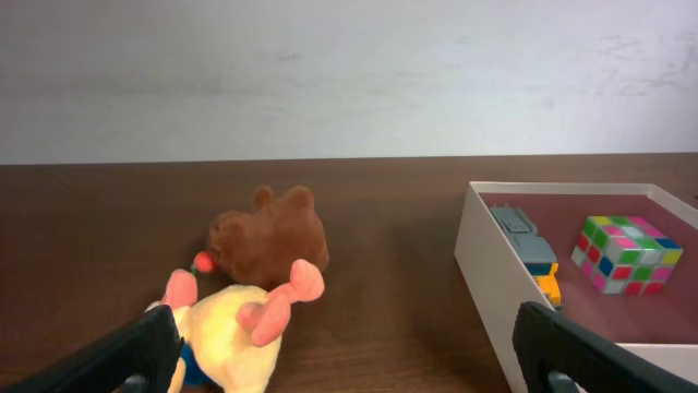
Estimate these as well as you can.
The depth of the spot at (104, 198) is 49.2 centimeters.
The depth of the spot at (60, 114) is 54.6 centimeters.
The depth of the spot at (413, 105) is 59.8 centimeters.
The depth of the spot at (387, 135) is 61.9 centimeters.
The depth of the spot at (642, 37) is 58.1 centimeters.
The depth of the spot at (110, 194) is 49.8 centimeters.
